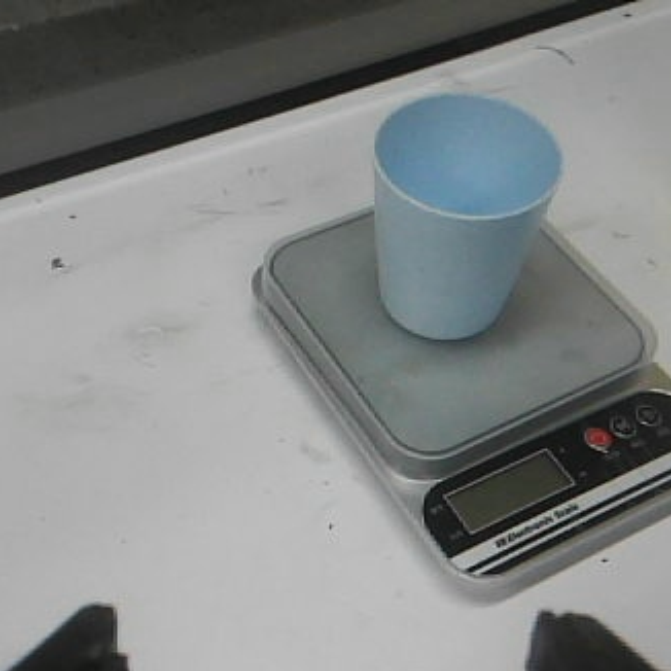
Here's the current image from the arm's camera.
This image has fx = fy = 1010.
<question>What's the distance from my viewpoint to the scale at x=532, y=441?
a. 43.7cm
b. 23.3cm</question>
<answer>a</answer>
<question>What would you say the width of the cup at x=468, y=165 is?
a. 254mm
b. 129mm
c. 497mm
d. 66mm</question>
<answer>d</answer>
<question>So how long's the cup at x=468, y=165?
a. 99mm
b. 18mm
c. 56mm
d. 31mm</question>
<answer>a</answer>
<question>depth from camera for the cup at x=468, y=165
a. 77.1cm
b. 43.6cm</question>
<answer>b</answer>
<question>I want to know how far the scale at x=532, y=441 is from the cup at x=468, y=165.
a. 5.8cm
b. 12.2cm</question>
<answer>b</answer>
